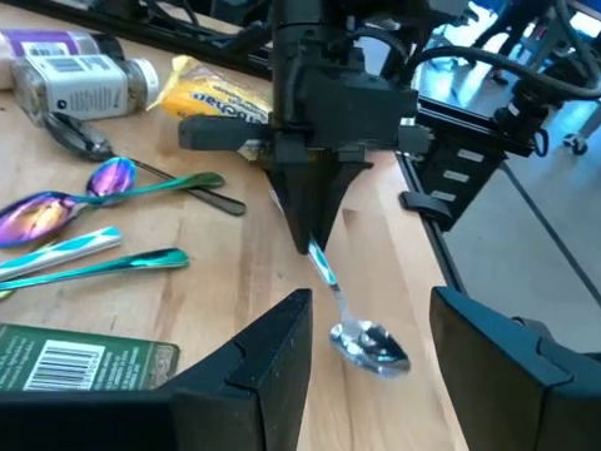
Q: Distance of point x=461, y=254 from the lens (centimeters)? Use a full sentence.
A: From the lens, point x=461, y=254 is about 192.8 centimeters away.
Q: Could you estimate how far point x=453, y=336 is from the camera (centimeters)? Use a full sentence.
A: Seen from the camera, point x=453, y=336 lies at a depth of 8.6 centimeters.
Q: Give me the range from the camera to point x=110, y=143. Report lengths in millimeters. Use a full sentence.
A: The distance between the lens and point x=110, y=143 is 358 millimeters.
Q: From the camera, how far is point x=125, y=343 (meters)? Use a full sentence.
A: The range from the camera to point x=125, y=343 is 0.188 meters.
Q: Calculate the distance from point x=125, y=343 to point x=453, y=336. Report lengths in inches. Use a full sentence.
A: Taking depth into account, point x=125, y=343 and point x=453, y=336 are 6.1 inches apart.
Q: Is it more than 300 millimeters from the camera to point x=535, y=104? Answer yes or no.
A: Yes.
